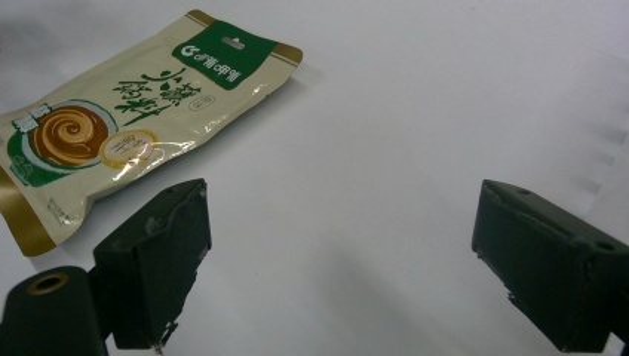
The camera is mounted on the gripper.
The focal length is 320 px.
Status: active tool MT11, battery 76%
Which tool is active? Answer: The active tool is MT11.
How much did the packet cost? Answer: I can't tell the packet's price from the photo.
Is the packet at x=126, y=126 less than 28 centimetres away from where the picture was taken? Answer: yes
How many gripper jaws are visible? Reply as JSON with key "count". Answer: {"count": 2}
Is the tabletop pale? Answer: Yes, it's whitish.
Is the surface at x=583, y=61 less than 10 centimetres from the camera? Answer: no
